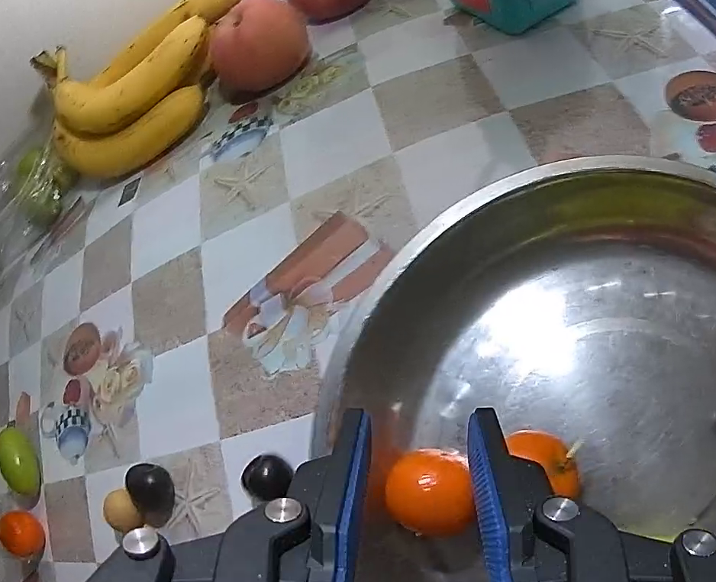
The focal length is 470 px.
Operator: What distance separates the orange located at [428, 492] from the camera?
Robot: 5.9 inches
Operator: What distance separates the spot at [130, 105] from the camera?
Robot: 12.1 inches
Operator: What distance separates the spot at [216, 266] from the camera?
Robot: 10.7 inches
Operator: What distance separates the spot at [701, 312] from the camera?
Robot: 6.2 inches
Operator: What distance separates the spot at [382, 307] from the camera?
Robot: 7.2 inches
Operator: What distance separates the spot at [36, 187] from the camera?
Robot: 13.9 inches
